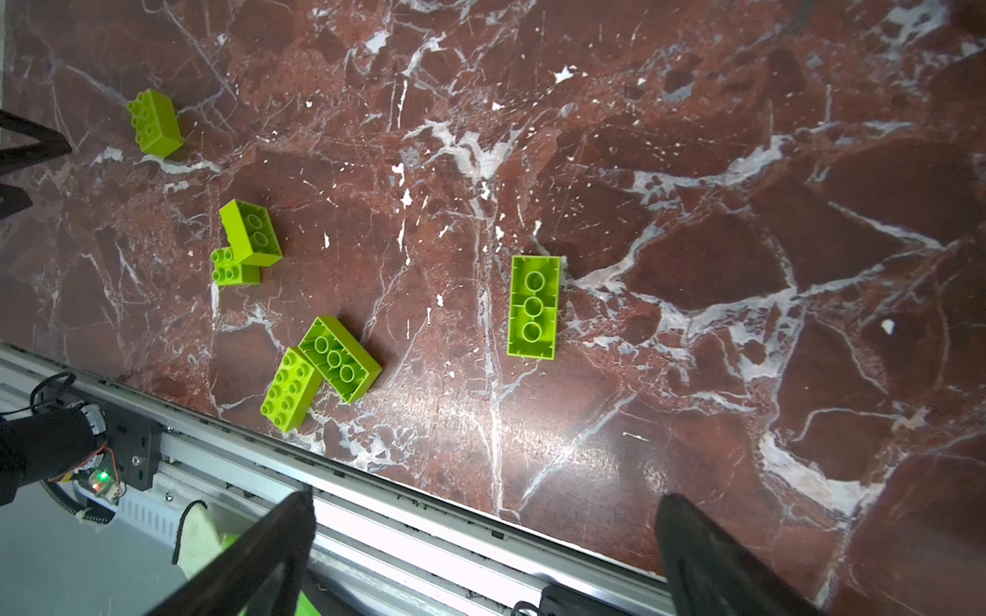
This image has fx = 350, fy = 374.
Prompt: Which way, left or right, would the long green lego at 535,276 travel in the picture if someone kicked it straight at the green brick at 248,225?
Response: left

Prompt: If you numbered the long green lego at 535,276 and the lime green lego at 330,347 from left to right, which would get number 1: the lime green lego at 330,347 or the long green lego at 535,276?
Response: the lime green lego

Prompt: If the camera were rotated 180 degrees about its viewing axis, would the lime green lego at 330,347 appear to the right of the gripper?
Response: yes

